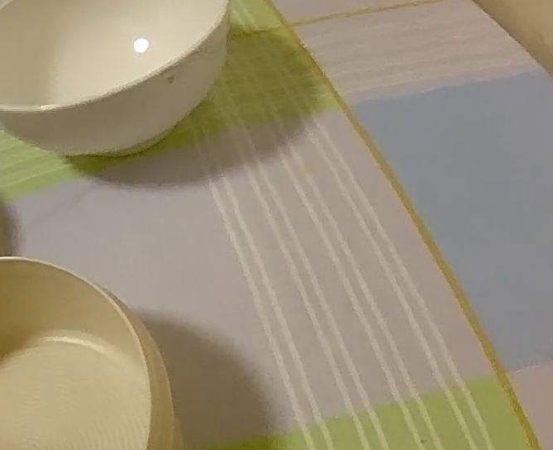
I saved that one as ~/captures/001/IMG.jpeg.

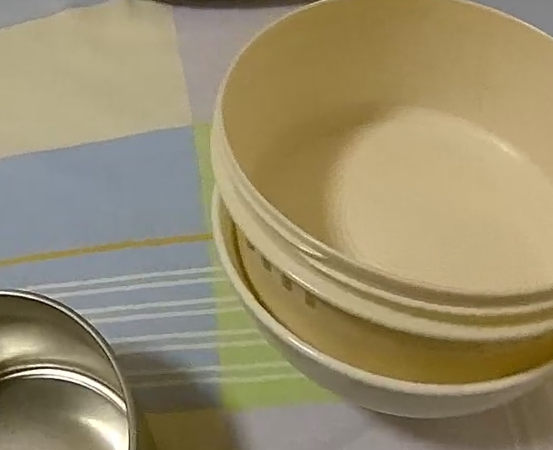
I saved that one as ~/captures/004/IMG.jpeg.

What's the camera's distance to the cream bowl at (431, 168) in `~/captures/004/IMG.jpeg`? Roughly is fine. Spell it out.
twenty-one centimetres

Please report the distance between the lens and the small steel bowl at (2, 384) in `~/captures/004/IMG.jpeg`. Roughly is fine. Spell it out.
twenty-one centimetres

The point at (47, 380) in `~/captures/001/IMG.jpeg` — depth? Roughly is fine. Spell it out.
eighteen centimetres

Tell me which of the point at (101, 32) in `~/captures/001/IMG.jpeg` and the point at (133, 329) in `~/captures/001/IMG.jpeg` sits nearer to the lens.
the point at (133, 329) in `~/captures/001/IMG.jpeg`

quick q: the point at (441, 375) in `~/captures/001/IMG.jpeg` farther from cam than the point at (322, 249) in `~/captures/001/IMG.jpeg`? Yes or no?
no

